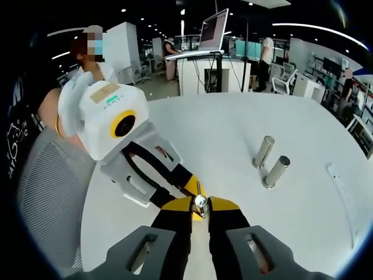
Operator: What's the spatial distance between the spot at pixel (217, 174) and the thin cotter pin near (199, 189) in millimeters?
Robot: 77 millimeters.
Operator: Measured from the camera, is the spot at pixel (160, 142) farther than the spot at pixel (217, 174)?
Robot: No.
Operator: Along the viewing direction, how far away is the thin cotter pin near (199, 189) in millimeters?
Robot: 137 millimeters.
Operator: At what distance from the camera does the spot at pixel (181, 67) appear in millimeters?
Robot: 1565 millimeters.
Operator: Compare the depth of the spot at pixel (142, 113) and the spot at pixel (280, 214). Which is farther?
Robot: The spot at pixel (280, 214).
